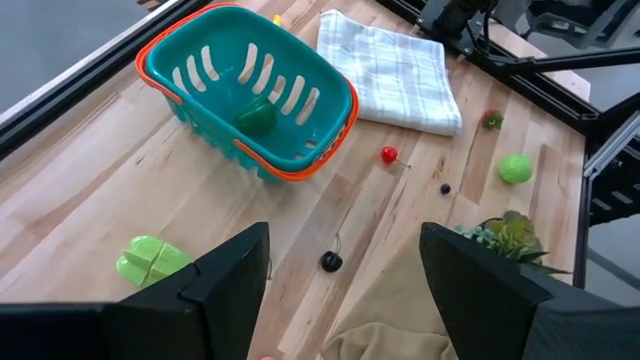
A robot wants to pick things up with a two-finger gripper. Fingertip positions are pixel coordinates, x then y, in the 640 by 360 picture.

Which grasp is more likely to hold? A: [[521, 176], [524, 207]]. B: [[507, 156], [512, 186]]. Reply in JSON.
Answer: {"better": "B", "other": "finger_hits_object"}

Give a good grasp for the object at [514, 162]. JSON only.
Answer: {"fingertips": [[499, 154], [524, 189]]}

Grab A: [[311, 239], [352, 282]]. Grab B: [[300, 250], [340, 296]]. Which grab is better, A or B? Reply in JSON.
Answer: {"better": "A", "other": "misses"}

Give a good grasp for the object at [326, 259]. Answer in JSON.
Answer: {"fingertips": [[320, 246], [340, 279]]}

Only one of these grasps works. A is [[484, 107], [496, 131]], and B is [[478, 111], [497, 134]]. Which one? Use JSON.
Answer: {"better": "A", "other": "slips"}

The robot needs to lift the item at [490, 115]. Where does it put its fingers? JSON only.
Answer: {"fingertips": [[482, 108], [502, 130]]}

